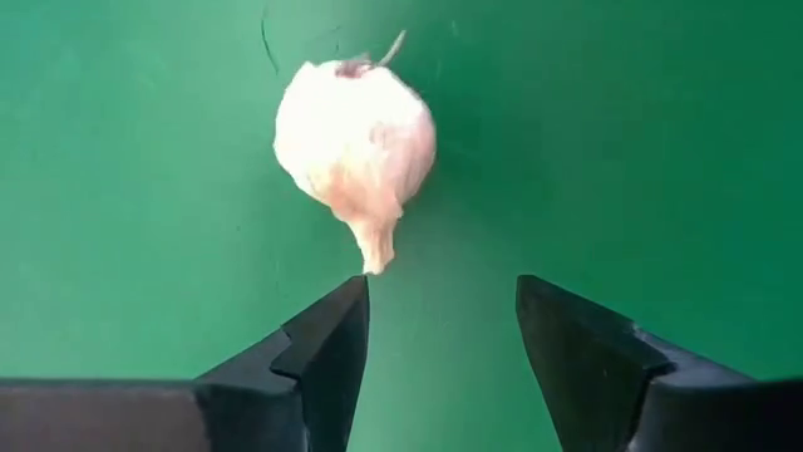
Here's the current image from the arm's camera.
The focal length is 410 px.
Camera view: the white garlic bulb at (355, 138) left or right of the gripper?
left

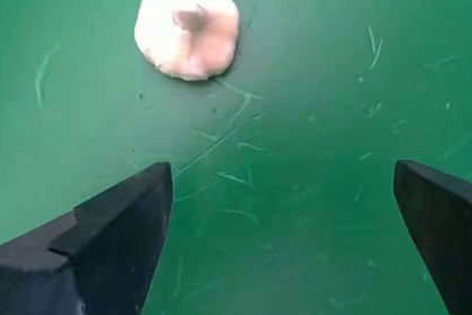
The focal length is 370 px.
Camera view: the garlic bulb at (186, 29) left or right of the gripper?
left

